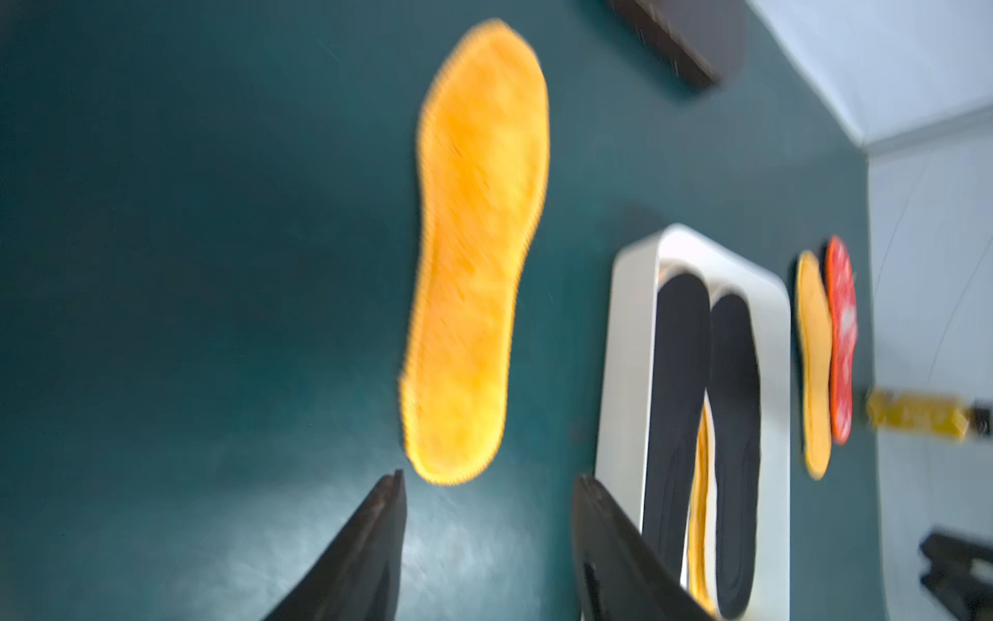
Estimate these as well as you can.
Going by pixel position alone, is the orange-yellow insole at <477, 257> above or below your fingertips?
above
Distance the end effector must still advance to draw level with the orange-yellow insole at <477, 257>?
11.0 cm
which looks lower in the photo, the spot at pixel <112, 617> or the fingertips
the spot at pixel <112, 617>
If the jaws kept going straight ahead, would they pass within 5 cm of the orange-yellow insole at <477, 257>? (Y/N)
Y
